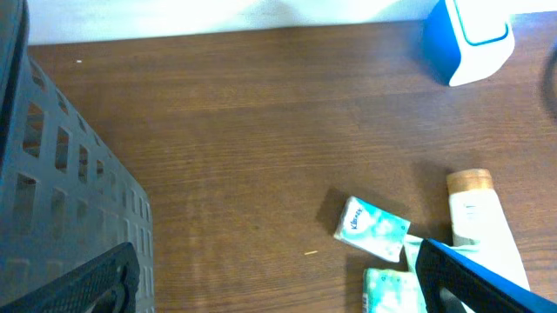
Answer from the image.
Q1. Please report the distance between the lens and the point at x=363, y=295.
A1. 12.5 inches.

Q2. what depth is the point at x=462, y=199 at
A2. 13.7 inches.

Q3. How far from the point at x=363, y=295 is the point at x=97, y=103?
A3. 17.5 inches.

Q4. How far does the camera sit from the point at x=446, y=57?
A4. 17.1 inches.

Q5. Depth estimate for the point at x=481, y=204, please.
A5. 13.3 inches.

Q6. I'm trying to figure out if the point at x=479, y=283 or the point at x=506, y=61 is closer to the camera. Which?
A6. The point at x=479, y=283.

Q7. So how far away from us is the point at x=97, y=103 in this picture?
A7. 16.3 inches.

Q8. Using depth, how far is the point at x=506, y=61 from the point at x=462, y=199?
A8. 11.5 inches.

